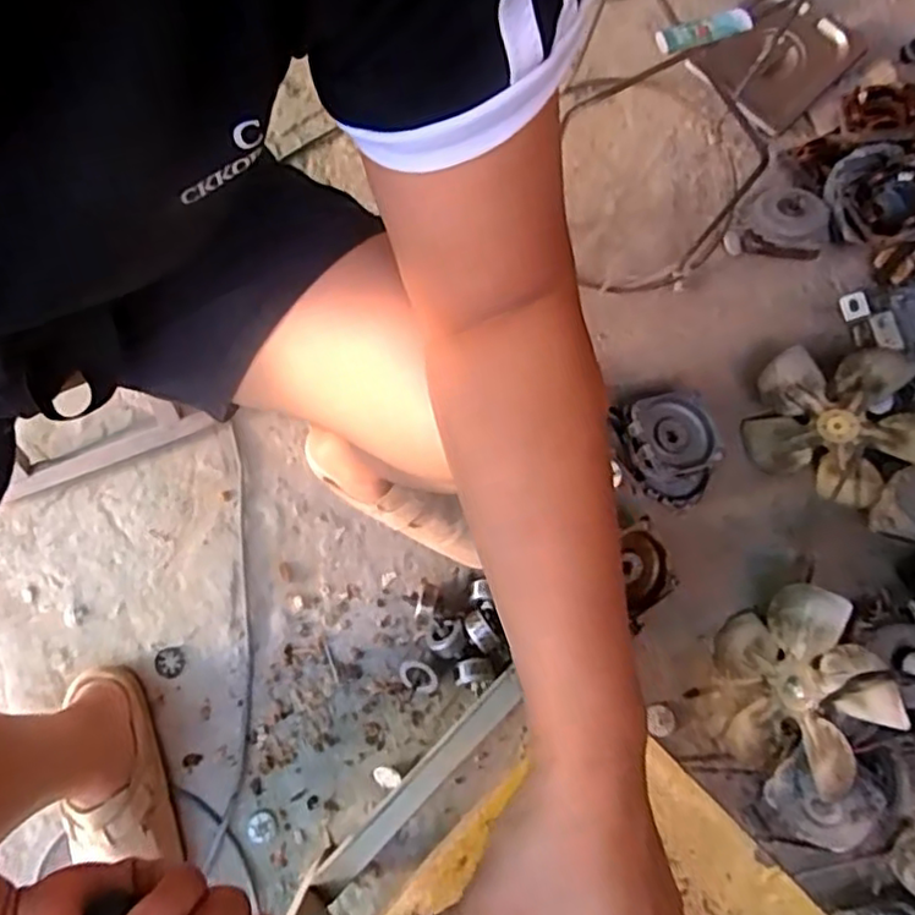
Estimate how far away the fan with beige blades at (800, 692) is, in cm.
71.6
